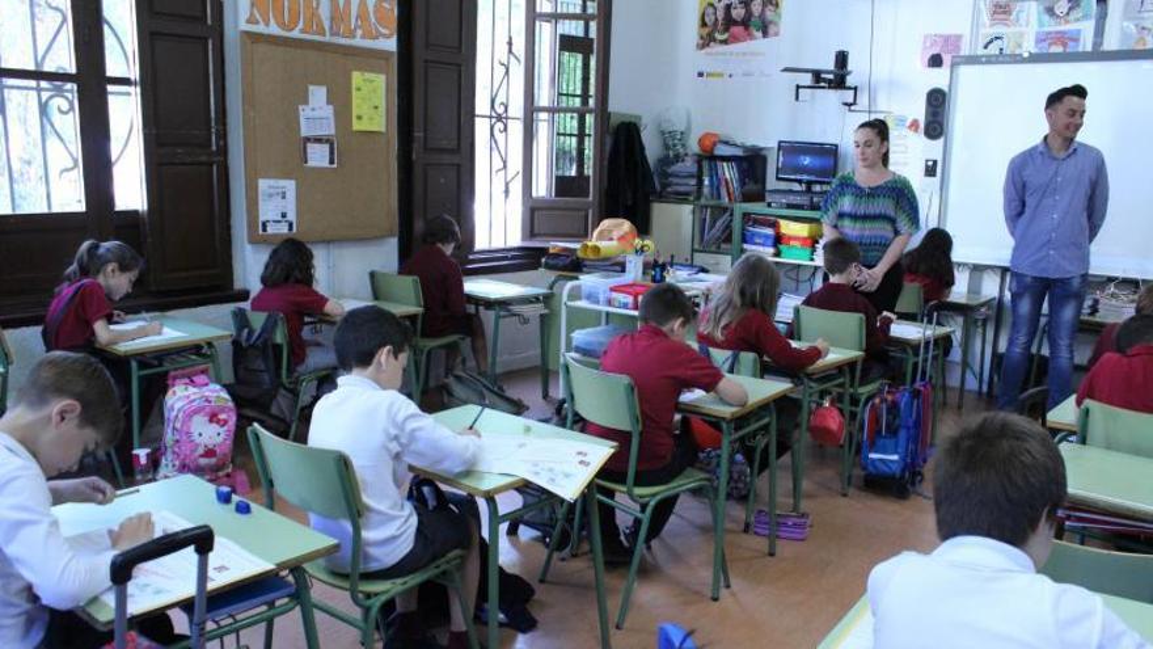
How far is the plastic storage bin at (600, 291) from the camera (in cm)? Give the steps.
Edges: (579, 280), (629, 281)
True size ≈ 27.0 cm
Size in pixels = √((629 - 579)² + (281 - 280)²) = 50 px
Focal length ≈ 960 px
Depth = focal length × true size / size in pixels = 960 × 27.0 / 50 = 518.4 cm
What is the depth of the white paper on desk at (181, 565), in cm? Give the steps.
Edges: (92, 612), (270, 564)
True size ≈ 34.4 cm
Size in pixels = √((270 - 92)² + (612 - 564)²) = 184 px
Depth = focal length × true size / size in pixels = 960 × 34.4 / 184 = 179.5 cm
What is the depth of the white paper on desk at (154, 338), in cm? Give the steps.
Edges: (112, 329), (185, 333)
True size ≈ 31.1 cm
Size in pixels = √((185 - 112)² + (333 - 329)²) = 73 px
Depth = focal length × true size / size in pixels = 960 × 31.1 / 73 = 409.0 cm
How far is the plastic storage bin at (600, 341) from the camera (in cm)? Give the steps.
Edges: (570, 340), (630, 330)
True size ≈ 28.7 cm
Size in pixels = √((630 - 570)² + (340 - 330)²) = 61 px
Depth = focal length × true size / size in pixels = 960 × 28.7 / 61 = 451.7 cm
